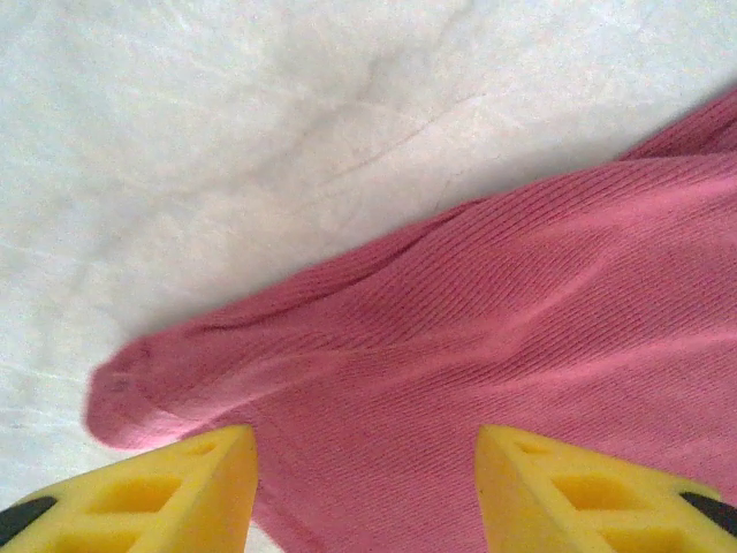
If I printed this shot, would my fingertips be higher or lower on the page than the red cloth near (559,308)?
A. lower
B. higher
A.
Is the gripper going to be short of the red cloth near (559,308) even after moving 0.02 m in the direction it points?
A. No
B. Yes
B.
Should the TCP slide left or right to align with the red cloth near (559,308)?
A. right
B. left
A.
